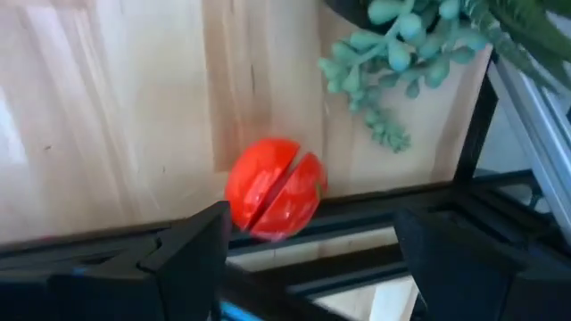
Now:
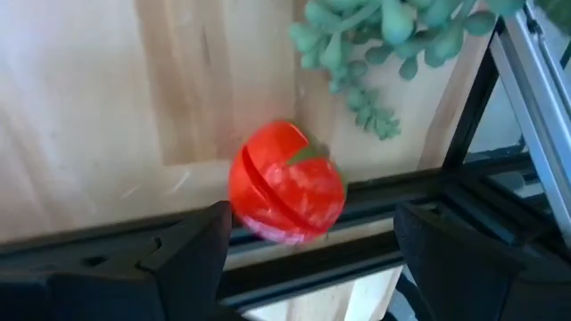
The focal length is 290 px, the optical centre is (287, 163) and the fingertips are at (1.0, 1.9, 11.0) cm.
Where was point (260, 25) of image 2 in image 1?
[296, 59]
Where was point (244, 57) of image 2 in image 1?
[282, 84]
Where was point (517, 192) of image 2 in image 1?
[523, 200]
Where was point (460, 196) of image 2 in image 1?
[470, 205]
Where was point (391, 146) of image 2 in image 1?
[404, 160]
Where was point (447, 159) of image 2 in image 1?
[457, 173]
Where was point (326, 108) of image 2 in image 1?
[347, 125]
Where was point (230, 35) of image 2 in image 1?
[272, 66]
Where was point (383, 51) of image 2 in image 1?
[392, 77]
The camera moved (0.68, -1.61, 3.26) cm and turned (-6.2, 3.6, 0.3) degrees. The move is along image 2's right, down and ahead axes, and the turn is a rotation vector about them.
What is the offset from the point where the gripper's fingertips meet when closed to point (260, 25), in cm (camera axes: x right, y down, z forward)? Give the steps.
In image 1: (296, 59)
Lens distortion: small
Corrected for the turn = (296, 59) rotated by (6.2, -3.6, -0.3) degrees = (277, 22)
Shift in x = 277 − 260 = 17 px
Pixels from centre = 277 − 287 = -10 px
Depth = (focal length × move right − pixels from centre × move ahead) ÷ shift = (290 × 0.68 − (-10) × 3.26) ÷ 17 = (197.2 − (-32.6)) ÷ 17 = 229.8 ÷ 17 = 13.5 cm
Right of the camera = (x − centre x) × depth ÷ focal length = (260 − 287) × 13.5 ÷ 290 = -1.3 cm
Down from the camera = (y − centre y) × depth ÷ focal length = (25 − 163) × 13.5 ÷ 290 = -6.4 cm
From the fingertips = (right, down, depth) − fingertips = (-1.3, -6.4, 13.5) − (1.0, 1.9, 11.0) = (-2.3, -8.3, 2.5) cm
Is that point where the fingertips would close? no
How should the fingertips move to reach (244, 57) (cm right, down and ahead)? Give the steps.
In image 1: (282, 84)
Lens distortion: small
Corrected for the turn = (282, 84) rotated by (6.2, -3.6, -0.3) degrees = (263, 49)
Shift in x = 263 − 244 = 19 px
Pixels from centre = 263 − 287 = -24 px
Depth = (focal length × move right − pixels from centre × move ahead) ÷ shift = (290 × 0.68 − (-24) × 3.26) ÷ 19 = (197.2 − (-78.24)) ÷ 19 = 275.44 ÷ 19 = 14.5 cm
Right of the camera = (x − centre x) × depth ÷ focal length = (244 − 287) × 14.5 ÷ 290 = -2.1 cm
Down from the camera = (y − centre y) × depth ÷ focal length = (57 − 163) × 14.5 ÷ 290 = -5.3 cm
From the fingertips = (right, down, depth) − fingertips = (-2.1, -5.3, 14.5) − (1.0, 1.9, 11.0) = (-3.1, -7.2, 3.5) cm
Is that point where the fingertips would close? no
